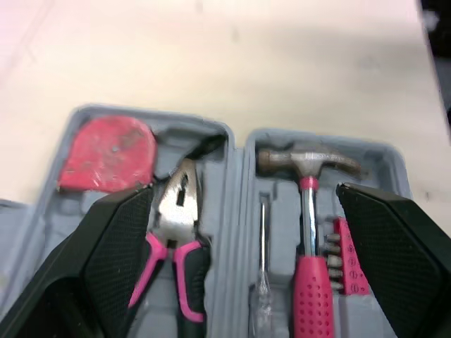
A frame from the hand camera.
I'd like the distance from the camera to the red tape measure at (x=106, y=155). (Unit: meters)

approximately 0.189 meters

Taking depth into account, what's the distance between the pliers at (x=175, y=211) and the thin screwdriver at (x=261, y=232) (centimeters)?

approximately 5.6 centimeters

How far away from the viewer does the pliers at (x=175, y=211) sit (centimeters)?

approximately 17.6 centimeters

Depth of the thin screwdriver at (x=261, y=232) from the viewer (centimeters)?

approximately 17.6 centimeters

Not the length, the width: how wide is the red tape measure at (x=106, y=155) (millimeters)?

approximately 60 millimeters

